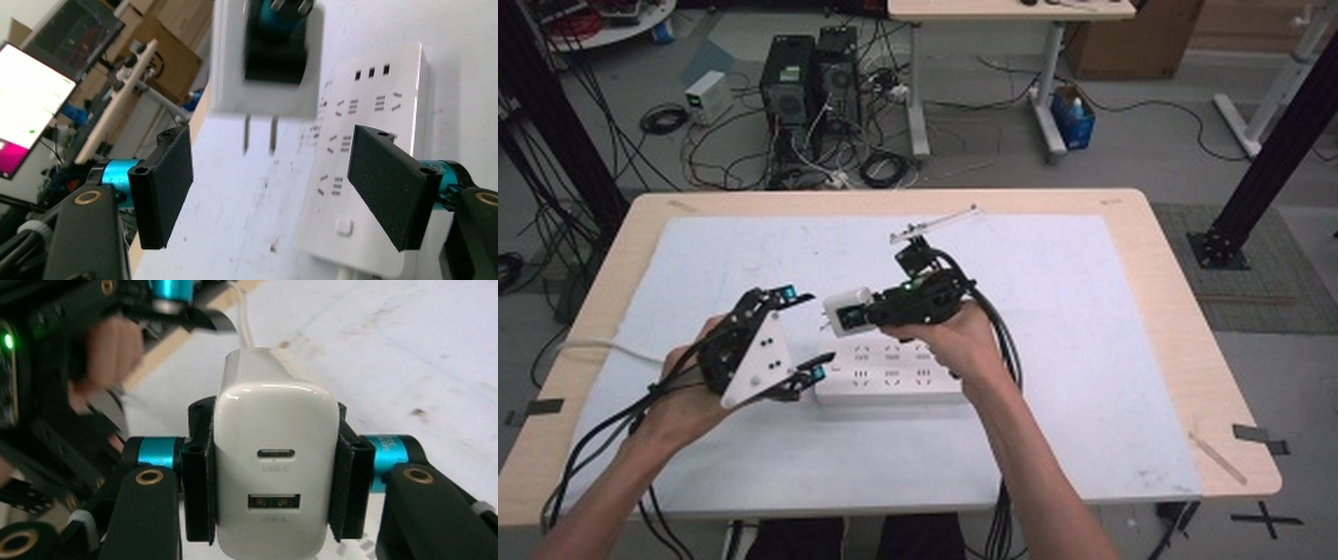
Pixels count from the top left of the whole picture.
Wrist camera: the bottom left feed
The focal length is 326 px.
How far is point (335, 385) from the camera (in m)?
0.31
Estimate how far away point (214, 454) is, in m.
0.08
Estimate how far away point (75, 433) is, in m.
0.15
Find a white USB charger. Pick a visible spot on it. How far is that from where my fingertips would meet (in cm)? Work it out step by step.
Where the fingertips would meet: pixel (255, 422), depth ~ 11.2 cm
White USB charger: pixel (272, 420), depth ~ 7.7 cm
Ahead = object depth - fingertip depth = 7.7 - 11.2 = -3.5 cm
Right of the fingertips ~ 0.1 cm
Down from the fingertips ~ -0.3 cm
Distance = sqrt(ahead**2 + right**2 + down**2) = sqrt((-3.5)**2 + 0.1**2 + (-0.3)**2) = 3.5 cm
